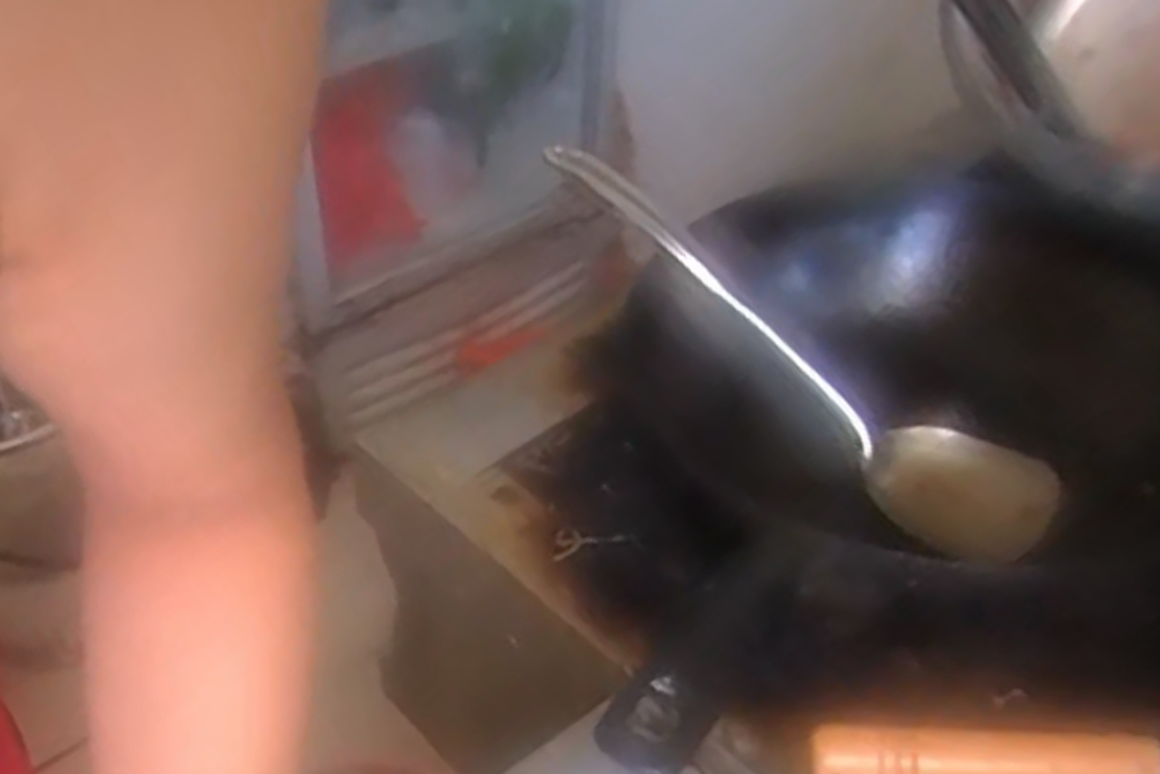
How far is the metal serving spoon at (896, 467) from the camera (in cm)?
62.9
